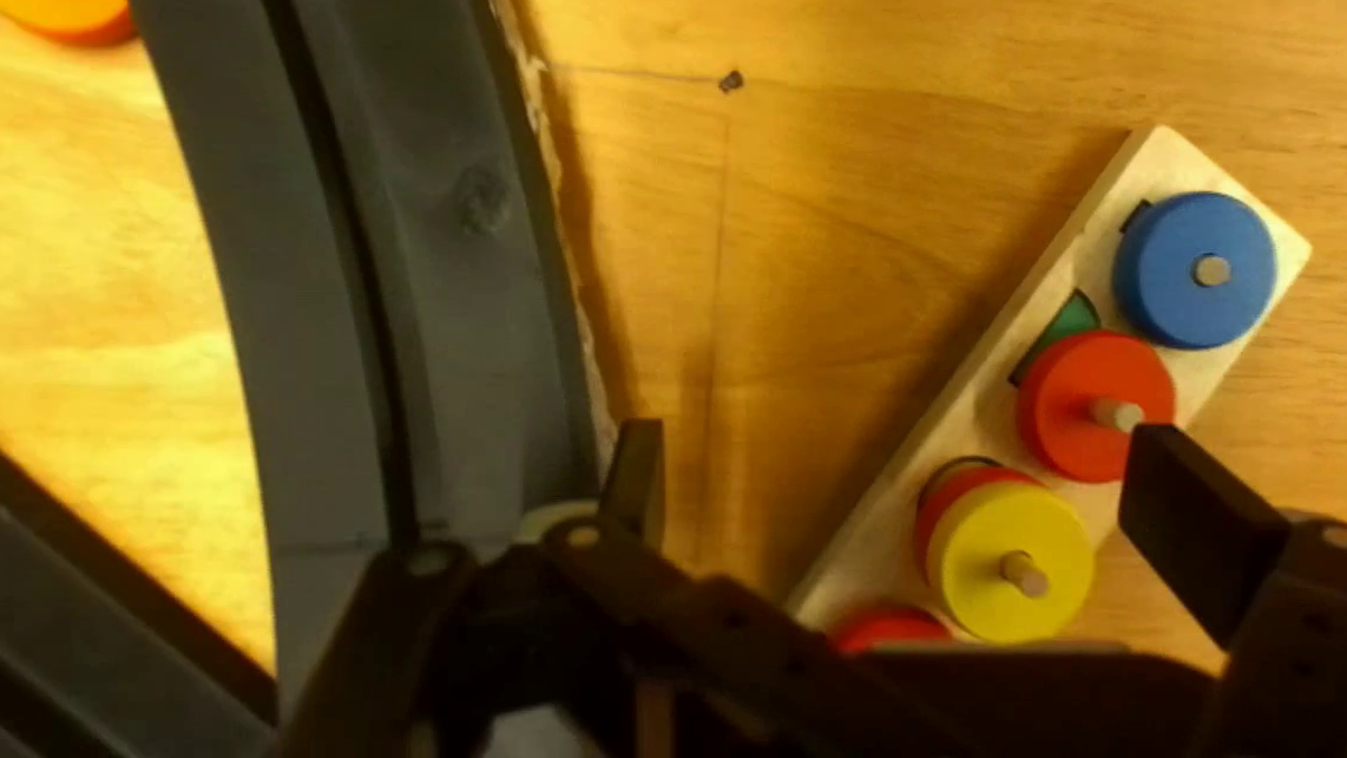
With y measured upward from the image's bottom edge, which of the red disc seen at (1101, 364) or the yellow disc seen at (1011, 517) comes first when sorting by y ascending?
=> the yellow disc
If this picture were rotated 90 degrees clockwise, which of the blue disc seen at (1195, 263) or the yellow disc seen at (1011, 517) would be further left?
=> the yellow disc
